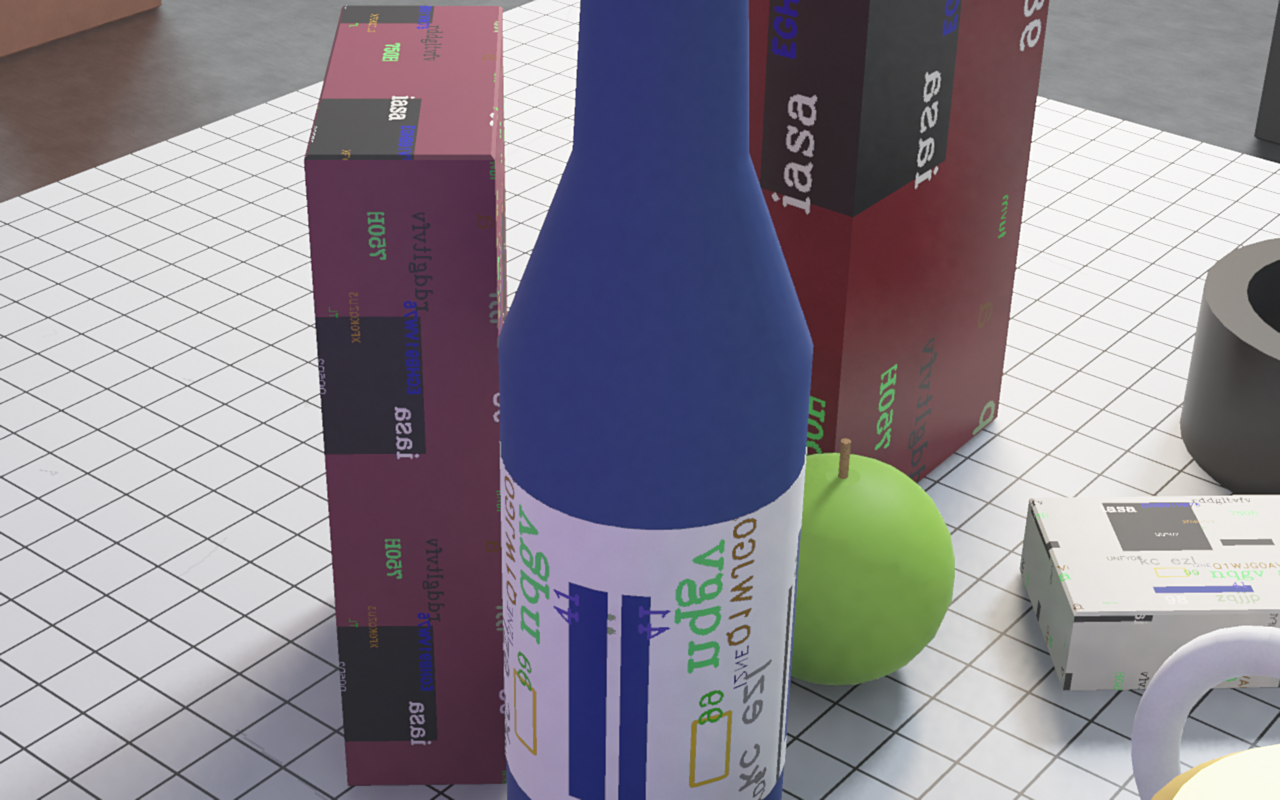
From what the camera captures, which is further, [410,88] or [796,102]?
[796,102]

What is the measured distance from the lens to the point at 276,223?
74.9 cm

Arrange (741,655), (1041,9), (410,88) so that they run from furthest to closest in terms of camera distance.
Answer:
1. (1041,9)
2. (410,88)
3. (741,655)

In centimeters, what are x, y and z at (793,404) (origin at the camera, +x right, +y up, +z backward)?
(2.8, -0.1, -37.6)

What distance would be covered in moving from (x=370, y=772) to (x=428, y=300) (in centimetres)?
12.7

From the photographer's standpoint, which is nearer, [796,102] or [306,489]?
[796,102]

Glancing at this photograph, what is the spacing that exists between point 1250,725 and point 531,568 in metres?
0.215

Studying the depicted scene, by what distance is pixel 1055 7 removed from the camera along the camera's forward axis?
10.527 feet

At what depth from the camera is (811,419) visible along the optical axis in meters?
0.550

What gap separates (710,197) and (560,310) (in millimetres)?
34

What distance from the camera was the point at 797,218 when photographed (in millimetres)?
526

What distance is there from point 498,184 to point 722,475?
0.095 m

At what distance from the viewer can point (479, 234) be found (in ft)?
1.347

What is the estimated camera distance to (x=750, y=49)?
0.513 metres

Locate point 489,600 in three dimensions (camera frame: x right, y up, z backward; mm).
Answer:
(-34, -45, -456)

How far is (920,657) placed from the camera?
53.0cm

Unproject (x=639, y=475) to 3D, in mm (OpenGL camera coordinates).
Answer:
(0, -14, -368)

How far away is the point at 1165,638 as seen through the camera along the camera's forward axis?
51.1cm

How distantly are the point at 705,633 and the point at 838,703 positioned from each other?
0.135 m

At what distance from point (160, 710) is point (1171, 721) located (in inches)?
9.64

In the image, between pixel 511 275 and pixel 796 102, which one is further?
pixel 511 275

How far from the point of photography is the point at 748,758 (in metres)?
0.411

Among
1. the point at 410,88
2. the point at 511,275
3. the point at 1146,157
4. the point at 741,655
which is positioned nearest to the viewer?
the point at 741,655
